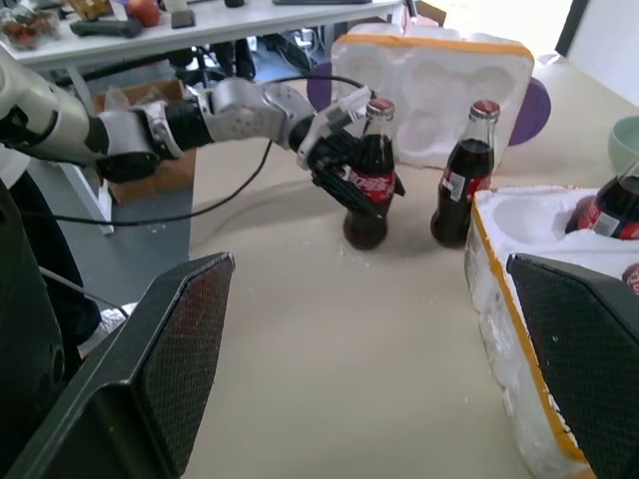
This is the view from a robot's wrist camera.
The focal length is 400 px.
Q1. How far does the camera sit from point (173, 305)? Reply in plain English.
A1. It's roughly 7 cm from the lens.

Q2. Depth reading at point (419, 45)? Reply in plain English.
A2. 47 cm.

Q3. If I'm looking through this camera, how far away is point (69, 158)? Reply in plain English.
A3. Close to 40 cm.

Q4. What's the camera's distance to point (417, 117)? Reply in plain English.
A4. Point (417, 117) sits about 54 cm away.

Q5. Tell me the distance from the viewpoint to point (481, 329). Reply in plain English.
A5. Approximately 39 cm.

